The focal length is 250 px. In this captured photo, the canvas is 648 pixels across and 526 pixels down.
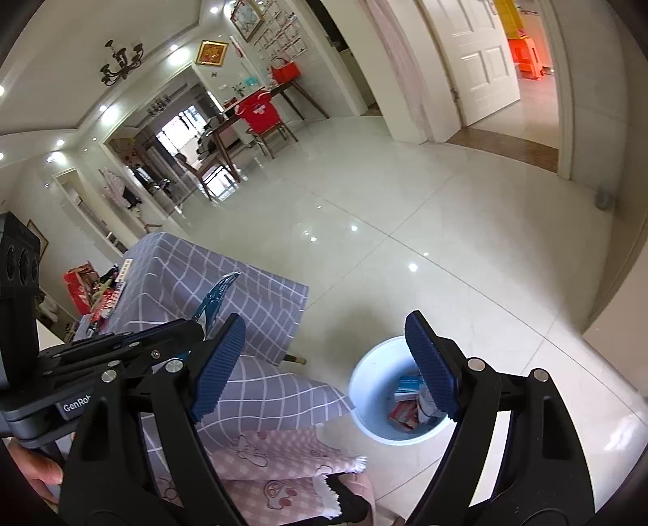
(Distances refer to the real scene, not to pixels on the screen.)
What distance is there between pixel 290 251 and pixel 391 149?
1.012 m

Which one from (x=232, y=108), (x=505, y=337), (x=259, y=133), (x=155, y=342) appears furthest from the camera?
(x=232, y=108)

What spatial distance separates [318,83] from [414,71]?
1.773m

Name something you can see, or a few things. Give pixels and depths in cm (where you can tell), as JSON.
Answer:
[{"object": "blue wrapper", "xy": [217, 297]}, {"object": "white bin", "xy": [365, 376], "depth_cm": 53.0}, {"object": "pink patterned cloth", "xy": [280, 469]}]

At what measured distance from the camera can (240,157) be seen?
3854 millimetres

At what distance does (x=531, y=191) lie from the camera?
2.735 feet

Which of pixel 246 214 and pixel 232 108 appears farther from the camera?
pixel 232 108

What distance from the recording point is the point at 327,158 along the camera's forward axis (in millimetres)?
2017

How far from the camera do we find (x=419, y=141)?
4.904ft

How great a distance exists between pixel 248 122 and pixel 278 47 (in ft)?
3.908

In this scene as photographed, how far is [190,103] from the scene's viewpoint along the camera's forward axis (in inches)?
153.01

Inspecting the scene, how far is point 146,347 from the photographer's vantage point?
0.324 ft

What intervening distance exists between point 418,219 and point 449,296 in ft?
1.403

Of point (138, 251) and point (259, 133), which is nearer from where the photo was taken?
point (138, 251)

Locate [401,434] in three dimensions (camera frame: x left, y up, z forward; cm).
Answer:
(-18.0, -45.4, 46.5)

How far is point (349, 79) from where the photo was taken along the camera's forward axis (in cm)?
222.3

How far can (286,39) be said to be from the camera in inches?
83.88

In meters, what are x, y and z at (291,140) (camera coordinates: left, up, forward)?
(0.461, 1.400, 2.993)
